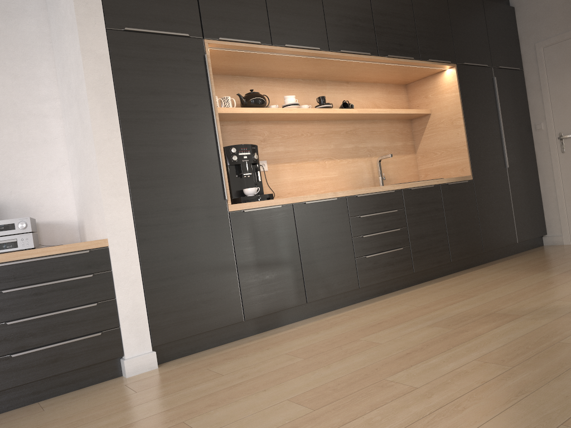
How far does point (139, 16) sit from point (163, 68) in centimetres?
31

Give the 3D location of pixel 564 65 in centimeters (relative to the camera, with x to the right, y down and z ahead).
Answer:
(281, -150, 499)

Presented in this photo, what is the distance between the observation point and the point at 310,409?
1869 mm

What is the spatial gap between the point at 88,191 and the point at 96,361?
3.13 feet

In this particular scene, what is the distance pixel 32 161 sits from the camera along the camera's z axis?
3.01 metres

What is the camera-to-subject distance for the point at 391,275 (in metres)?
3.88

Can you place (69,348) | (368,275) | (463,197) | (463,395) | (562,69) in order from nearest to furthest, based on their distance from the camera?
1. (463,395)
2. (69,348)
3. (368,275)
4. (463,197)
5. (562,69)

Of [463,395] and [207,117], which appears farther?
[207,117]

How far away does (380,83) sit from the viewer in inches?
191

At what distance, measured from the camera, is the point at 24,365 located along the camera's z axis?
2375 mm

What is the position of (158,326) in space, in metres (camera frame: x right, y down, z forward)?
(-0.71, 0.63, 2.77)

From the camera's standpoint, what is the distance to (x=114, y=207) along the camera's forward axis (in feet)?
8.79

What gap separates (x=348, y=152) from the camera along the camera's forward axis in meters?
4.54

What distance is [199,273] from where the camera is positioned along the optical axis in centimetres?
294

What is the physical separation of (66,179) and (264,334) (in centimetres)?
159

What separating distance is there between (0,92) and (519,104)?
4766 mm

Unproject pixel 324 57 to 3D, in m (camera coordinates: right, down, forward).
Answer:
(0.29, -1.19, 3.75)

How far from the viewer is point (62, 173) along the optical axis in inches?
122

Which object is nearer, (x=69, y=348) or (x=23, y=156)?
(x=69, y=348)

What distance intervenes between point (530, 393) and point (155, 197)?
6.77 feet

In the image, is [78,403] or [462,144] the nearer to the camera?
[78,403]

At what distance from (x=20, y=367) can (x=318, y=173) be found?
2.72 m

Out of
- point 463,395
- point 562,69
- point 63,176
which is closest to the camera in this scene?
point 463,395
